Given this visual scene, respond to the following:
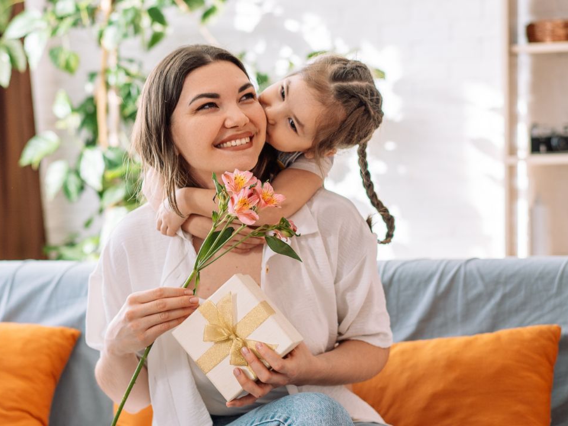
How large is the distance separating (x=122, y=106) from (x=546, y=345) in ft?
6.89

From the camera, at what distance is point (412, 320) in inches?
74.2

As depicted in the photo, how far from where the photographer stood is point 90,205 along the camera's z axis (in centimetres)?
371

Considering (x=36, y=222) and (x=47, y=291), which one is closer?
(x=47, y=291)

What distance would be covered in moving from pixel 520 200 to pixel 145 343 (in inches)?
97.8

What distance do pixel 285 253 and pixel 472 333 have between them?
0.94m

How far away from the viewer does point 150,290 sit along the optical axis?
115cm

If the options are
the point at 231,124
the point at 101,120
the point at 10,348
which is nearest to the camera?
the point at 231,124

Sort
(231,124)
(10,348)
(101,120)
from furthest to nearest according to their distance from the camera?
(101,120)
(10,348)
(231,124)

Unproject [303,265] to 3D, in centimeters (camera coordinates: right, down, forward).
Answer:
(3, 9, 138)

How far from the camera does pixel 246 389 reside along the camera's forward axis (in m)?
1.12

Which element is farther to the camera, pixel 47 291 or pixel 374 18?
pixel 374 18

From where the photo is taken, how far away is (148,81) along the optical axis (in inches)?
53.5

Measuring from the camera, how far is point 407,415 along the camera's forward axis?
1.71 m

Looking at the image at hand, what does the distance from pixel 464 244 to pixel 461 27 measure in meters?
0.95

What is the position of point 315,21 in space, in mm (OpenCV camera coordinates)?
(140, -869, 3483)

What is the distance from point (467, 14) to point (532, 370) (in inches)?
80.5

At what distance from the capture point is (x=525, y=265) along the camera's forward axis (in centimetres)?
188

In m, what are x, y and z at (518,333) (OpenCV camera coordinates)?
(0.54, 0.28, 1.77)

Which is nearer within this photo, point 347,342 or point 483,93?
point 347,342

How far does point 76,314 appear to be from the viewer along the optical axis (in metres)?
2.03

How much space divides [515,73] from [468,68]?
20 cm

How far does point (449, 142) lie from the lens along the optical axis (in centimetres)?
341
